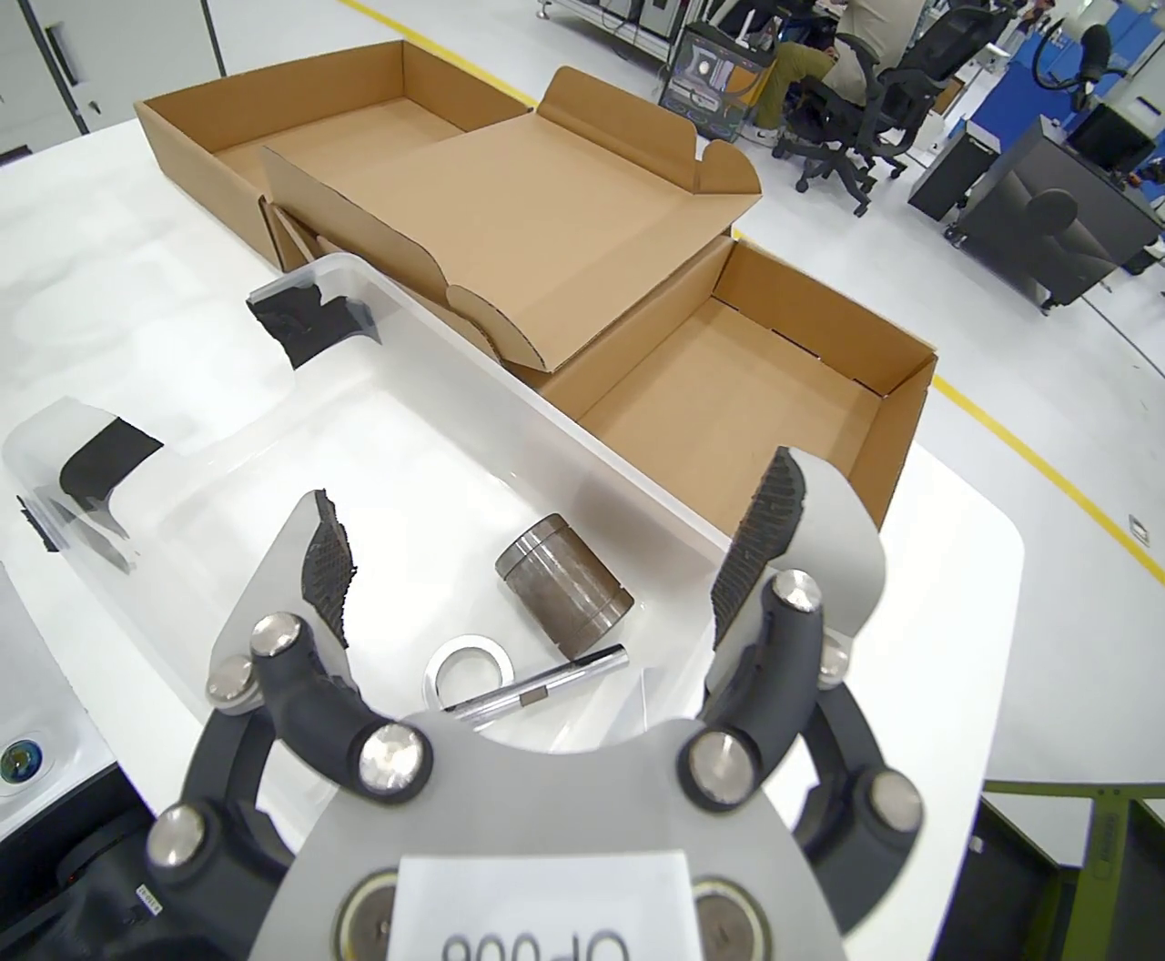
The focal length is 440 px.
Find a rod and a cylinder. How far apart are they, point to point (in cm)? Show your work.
Rod: at (537, 689), depth ≈ 24.6 cm
Cylinder: at (563, 595), depth ≈ 24.1 cm
Gap in the image plane ≈ 5.8 cm
Depth gap = 24.6 - 24.1 = 0.5 cm
Distance = √(gap in the image plane² + depth gap²) = √(5.8² + 0.5²) = 5.8 cm
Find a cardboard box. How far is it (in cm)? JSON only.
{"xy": [546, 210], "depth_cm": 36.4}
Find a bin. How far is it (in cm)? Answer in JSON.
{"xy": [455, 331], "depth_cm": 25.1}
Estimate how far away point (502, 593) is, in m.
0.277
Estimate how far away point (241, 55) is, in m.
1.866
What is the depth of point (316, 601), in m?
0.088
